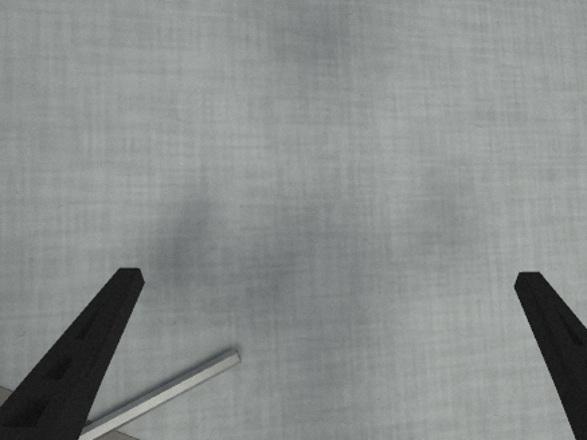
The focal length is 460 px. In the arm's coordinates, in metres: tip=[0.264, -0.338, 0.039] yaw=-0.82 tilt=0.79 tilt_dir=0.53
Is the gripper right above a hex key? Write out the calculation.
Hex key: pixel (130, 415)
Spot straight below the gripper: (285, 267)
Offset right in the picture ≈ -0.064 m
Offset up in the picture ≈ -0.061 m
Picture right, in the arm's axes = (cos(yaw), sin(yaw)) = (cos(-0.82), sin(-0.82)) = (0.682, -0.731)
Picture up, in the arm's axes = (-sin(yaw), cos(yaw)) = (0.731, 0.682)
Move = offset right · picture right + offset up · picture up = -0.064 · (0.682, -0.731) + (-0.061) · (0.731, 0.682) = (-0.088, 0.005) m
Goal = tip + move = (0.264, -0.338) + (-0.088, 0.005) = (0.176, -0.333) m
Length of the move = √((-0.088)² + 0.005²) = 0.088 m
Lined up (within 0.02 m)? 0.088 ≥ 0.02, so no
